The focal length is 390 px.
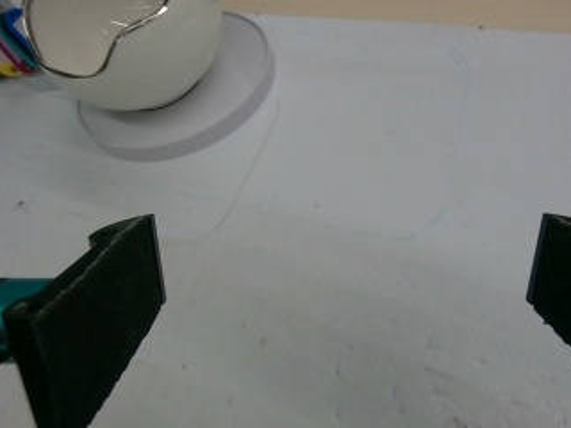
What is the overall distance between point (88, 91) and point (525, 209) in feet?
0.923

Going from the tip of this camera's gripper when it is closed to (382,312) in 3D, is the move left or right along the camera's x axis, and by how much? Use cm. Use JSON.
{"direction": "right", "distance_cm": 3.7}

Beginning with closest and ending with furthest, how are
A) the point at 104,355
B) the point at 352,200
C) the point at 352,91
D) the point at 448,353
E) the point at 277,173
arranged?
1. the point at 104,355
2. the point at 448,353
3. the point at 352,200
4. the point at 277,173
5. the point at 352,91

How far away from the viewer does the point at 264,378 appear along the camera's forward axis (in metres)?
0.198

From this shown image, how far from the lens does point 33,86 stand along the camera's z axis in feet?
1.211

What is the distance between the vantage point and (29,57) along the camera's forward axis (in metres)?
0.345

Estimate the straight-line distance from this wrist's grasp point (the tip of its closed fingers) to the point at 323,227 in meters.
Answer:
0.125

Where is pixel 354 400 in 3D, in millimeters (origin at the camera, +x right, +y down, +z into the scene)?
(33, 89, 184)

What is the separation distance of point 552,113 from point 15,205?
38.7cm

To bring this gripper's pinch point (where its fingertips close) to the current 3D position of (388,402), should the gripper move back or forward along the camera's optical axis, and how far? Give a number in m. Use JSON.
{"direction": "forward", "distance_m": 0.069}

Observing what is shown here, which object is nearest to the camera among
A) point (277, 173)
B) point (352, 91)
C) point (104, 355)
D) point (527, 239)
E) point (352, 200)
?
point (104, 355)

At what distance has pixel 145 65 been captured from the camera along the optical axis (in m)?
0.243

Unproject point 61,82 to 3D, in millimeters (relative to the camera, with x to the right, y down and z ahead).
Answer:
(-147, -87, 261)

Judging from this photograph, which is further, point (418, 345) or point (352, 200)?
point (352, 200)

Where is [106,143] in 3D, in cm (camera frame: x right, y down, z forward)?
(-13.4, -5.3, 29.5)

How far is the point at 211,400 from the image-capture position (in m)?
0.198

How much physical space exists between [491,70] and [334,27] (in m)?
0.137

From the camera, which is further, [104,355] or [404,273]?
[404,273]

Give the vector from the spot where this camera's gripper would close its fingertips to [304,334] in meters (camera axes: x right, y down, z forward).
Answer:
(-0.004, 0.058, 0.094)

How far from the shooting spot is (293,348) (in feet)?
0.666

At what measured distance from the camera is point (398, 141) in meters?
0.257

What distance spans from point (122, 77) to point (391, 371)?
0.231m

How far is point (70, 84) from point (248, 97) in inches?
4.63

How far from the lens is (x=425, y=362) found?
0.186 metres

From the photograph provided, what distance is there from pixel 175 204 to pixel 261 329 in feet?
0.358

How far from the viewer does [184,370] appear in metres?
0.209
